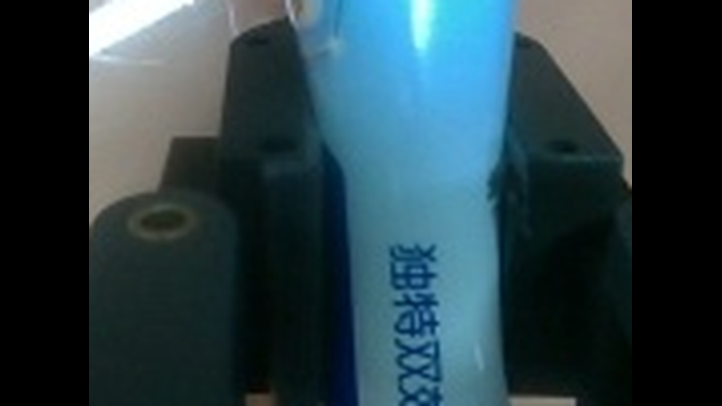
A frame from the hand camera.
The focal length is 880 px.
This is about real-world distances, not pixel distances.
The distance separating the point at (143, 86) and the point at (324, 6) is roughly 61 mm.
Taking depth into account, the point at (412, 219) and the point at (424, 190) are 3 mm apart.
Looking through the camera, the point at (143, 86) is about 142 mm away.
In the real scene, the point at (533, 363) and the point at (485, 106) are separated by 28 mm, point to point.
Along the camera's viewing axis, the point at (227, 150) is 84 mm out.
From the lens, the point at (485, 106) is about 88 mm away.
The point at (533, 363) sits 93 mm from the camera.
